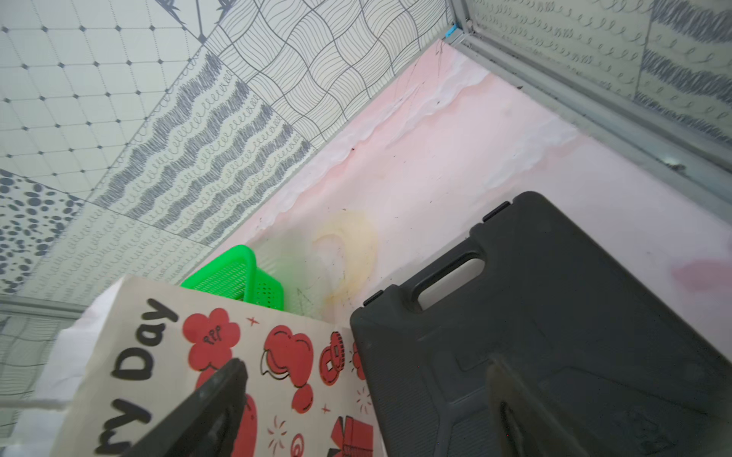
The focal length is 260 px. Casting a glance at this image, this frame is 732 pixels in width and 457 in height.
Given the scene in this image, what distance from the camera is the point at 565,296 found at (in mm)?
190

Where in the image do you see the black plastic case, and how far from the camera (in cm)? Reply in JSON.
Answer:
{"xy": [555, 317], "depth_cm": 18.9}

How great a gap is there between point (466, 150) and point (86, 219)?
0.790 metres

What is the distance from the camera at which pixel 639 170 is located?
0.247m

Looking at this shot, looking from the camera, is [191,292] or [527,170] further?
[527,170]

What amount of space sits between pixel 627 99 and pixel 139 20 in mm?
680

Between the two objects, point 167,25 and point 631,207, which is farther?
point 167,25

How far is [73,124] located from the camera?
44.3 centimetres

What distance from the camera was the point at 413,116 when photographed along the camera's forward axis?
45.3 centimetres

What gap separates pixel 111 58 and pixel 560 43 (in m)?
0.674

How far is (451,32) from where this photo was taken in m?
0.506

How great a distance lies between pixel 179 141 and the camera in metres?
0.514

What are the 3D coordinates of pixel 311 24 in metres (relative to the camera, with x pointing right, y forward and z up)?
(-0.090, 0.451, 0.328)

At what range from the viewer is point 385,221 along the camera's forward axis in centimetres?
39.8

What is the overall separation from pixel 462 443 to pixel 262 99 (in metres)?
0.567

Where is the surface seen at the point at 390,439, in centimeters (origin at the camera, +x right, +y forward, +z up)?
(2.4, 22.3, -17.6)

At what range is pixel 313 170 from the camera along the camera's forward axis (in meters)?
0.571

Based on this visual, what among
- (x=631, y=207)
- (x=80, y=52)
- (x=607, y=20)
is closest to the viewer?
(x=631, y=207)
